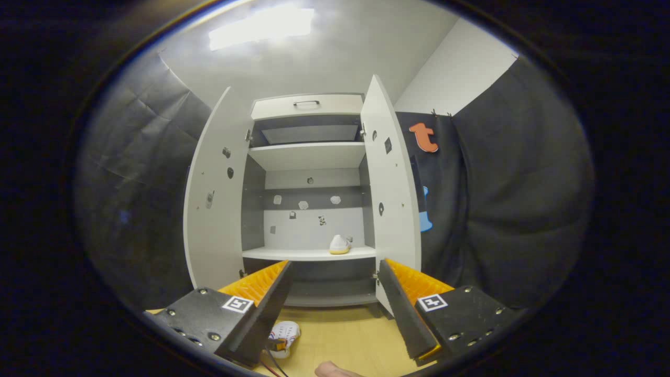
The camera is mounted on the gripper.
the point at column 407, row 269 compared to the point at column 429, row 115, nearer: point at column 407, row 269
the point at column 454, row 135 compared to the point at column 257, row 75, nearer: point at column 454, row 135
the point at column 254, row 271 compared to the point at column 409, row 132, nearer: point at column 254, row 271
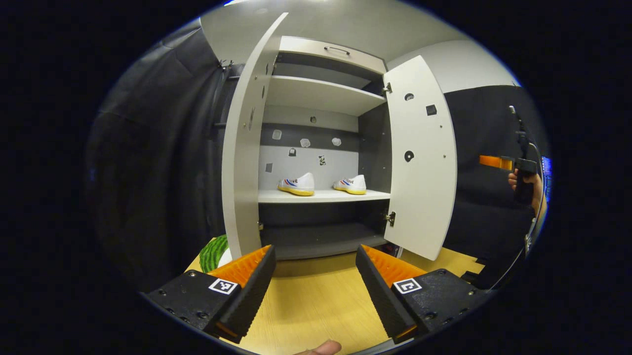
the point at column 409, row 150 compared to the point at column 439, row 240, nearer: point at column 439, row 240
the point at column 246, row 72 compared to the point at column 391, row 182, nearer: point at column 246, row 72
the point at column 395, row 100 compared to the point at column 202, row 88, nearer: point at column 395, row 100
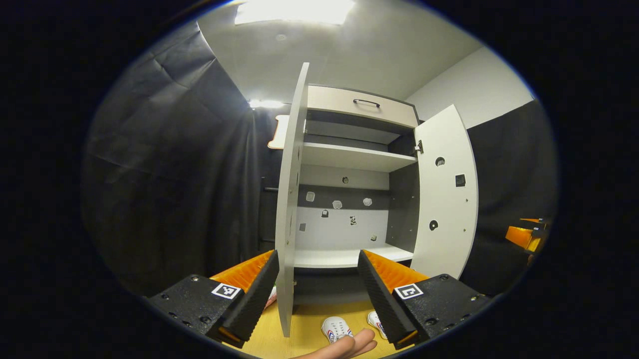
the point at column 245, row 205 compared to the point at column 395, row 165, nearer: point at column 395, row 165
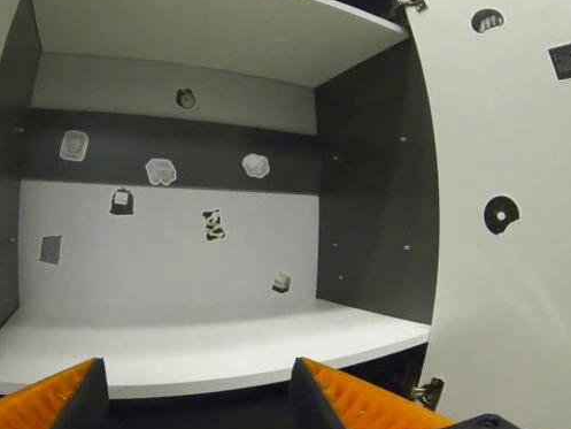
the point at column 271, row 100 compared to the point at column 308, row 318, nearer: point at column 308, row 318
